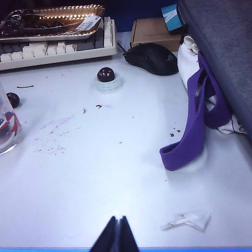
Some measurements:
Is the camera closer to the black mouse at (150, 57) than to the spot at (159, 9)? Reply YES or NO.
YES
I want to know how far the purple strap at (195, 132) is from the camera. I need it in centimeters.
About 25.9 cm from the camera.
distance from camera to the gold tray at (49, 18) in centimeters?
Its depth is about 58.8 cm.
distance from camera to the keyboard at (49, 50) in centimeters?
Close to 52.7 cm.
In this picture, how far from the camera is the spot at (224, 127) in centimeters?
Its depth is about 29.5 cm.
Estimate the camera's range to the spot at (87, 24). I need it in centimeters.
Close to 52.1 cm.
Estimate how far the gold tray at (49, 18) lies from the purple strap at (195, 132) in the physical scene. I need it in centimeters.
Straight line: 49.7 cm.
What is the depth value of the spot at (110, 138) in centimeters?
Close to 32.6 cm.
